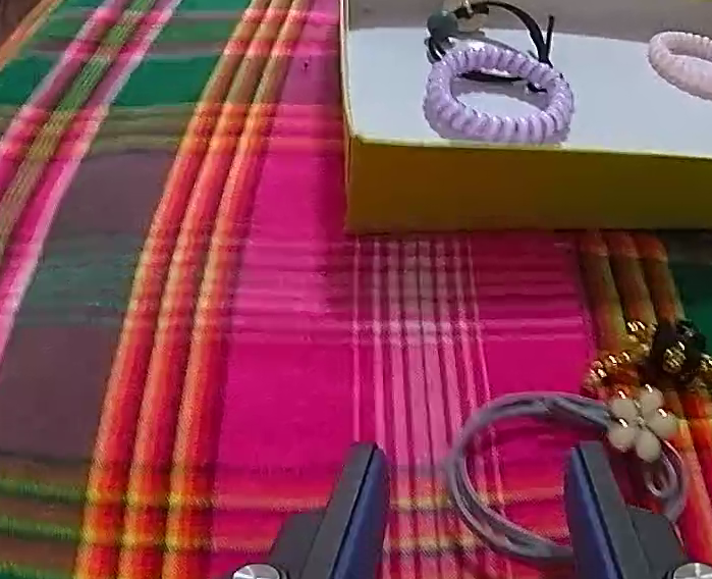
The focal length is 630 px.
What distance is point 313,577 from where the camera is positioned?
0.08m

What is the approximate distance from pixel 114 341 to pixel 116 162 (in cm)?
7.4

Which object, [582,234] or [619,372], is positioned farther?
[582,234]

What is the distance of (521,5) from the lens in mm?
267

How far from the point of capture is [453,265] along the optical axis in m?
0.18

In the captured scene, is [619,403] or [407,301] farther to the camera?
[407,301]

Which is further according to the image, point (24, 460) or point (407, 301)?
point (407, 301)

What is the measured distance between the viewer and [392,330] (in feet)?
0.53

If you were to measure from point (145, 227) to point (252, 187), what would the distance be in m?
0.04

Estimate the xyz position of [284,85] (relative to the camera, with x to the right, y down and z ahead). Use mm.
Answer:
(-30, -78, 233)

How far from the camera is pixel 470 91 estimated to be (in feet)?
0.75

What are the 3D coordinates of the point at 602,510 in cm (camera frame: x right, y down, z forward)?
(3.8, 3.5, 8.9)

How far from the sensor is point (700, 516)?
12.7 cm

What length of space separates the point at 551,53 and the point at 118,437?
22.7 centimetres

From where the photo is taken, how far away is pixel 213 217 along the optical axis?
0.19m

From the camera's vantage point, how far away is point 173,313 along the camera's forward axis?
0.17 metres

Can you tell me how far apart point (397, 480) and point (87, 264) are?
10.9 centimetres
